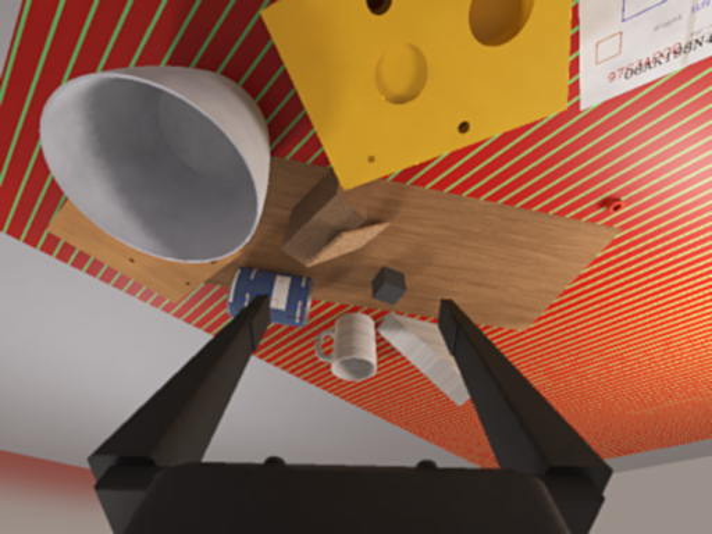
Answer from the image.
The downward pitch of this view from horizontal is 48 deg.
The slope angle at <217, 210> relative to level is 80 deg.
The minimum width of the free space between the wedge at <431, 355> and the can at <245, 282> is 13.7 cm.
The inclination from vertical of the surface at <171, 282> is 90 deg.
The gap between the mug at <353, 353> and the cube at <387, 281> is 7.6 cm.
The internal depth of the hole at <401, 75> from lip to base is 0.4 cm.
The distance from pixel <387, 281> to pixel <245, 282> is 19.3 cm.
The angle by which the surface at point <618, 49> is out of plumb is 90 deg.
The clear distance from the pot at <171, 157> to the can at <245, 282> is 10.6 cm.
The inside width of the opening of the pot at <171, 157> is 14.9 cm.
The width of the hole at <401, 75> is 4.0 cm.
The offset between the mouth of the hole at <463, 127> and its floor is 1.4 cm.
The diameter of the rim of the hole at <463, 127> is 1.0 cm.
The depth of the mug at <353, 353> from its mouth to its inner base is 8.0 cm.
